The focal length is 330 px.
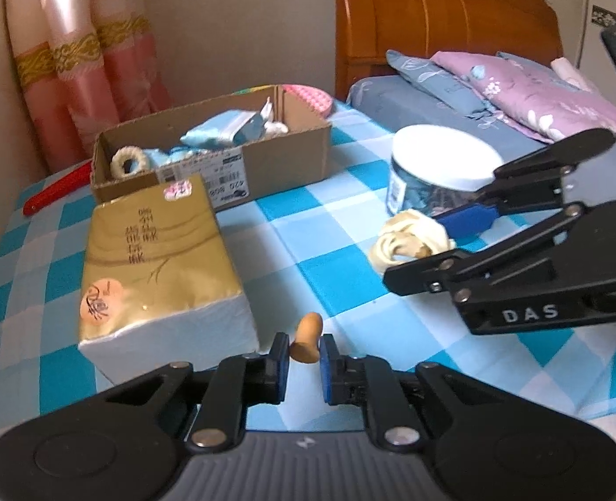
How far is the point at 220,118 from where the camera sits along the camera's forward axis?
280 mm

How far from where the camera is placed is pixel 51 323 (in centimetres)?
20.4

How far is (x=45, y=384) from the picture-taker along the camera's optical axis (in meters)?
0.17

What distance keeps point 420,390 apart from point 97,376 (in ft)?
0.66

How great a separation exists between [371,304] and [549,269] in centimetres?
14.0

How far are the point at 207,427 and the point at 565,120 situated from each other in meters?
0.96

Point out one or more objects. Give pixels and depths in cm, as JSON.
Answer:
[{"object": "desk", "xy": [331, 276], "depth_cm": 24.0}, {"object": "gold tissue pack", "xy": [157, 267], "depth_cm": 16.5}]

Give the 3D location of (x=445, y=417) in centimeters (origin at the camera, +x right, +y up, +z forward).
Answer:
(3.3, -3.9, 6.6)

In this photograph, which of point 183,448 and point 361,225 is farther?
point 361,225

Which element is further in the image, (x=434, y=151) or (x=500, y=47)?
(x=500, y=47)

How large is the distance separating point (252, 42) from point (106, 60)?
26.80 inches

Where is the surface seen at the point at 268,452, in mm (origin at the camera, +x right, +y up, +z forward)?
(-8, -39, 54)

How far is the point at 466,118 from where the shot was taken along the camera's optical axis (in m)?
0.80

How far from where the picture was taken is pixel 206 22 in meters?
0.86

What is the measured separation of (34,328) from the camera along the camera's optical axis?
0.20 meters

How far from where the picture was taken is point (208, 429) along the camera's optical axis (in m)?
0.06

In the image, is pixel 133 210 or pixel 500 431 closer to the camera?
pixel 500 431

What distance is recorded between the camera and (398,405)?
70 mm
